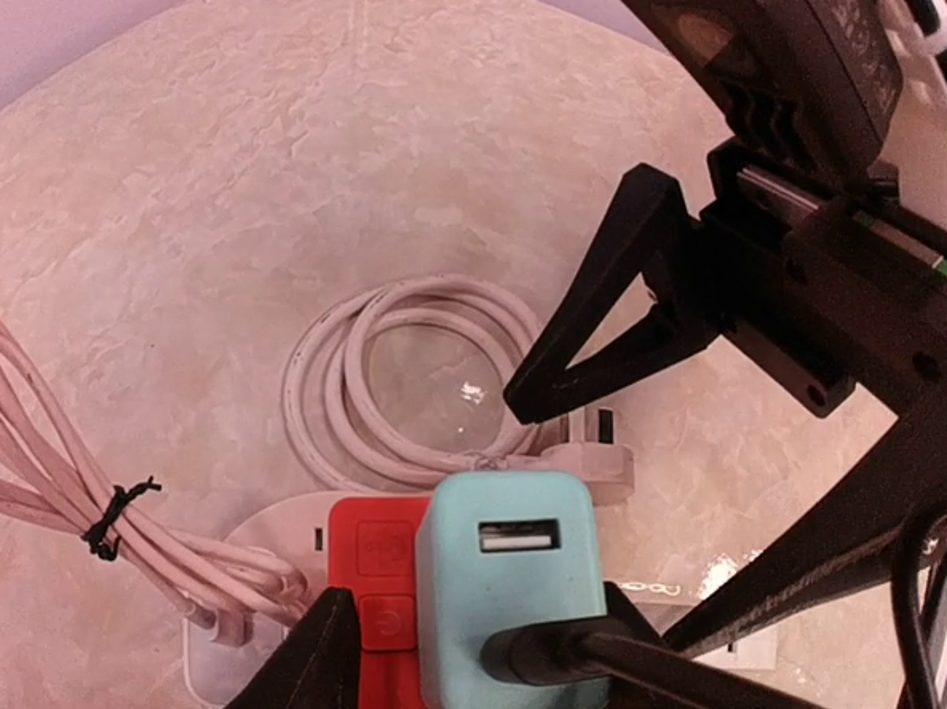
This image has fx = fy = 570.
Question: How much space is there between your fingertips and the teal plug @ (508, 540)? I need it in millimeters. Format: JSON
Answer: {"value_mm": 26}

